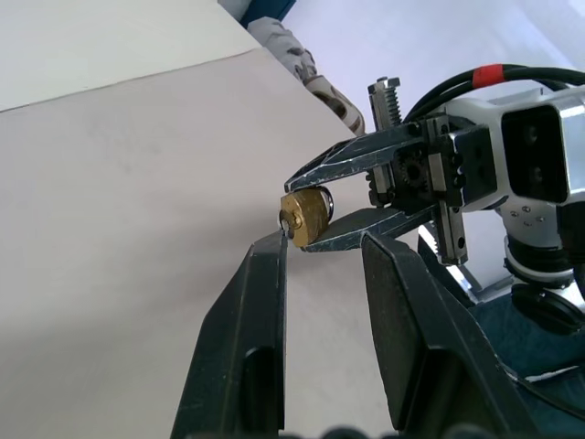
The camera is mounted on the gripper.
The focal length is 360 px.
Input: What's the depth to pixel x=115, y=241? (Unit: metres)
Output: 0.24
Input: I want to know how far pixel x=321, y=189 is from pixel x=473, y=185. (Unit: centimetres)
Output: 8
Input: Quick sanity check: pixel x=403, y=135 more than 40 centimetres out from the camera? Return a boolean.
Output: False
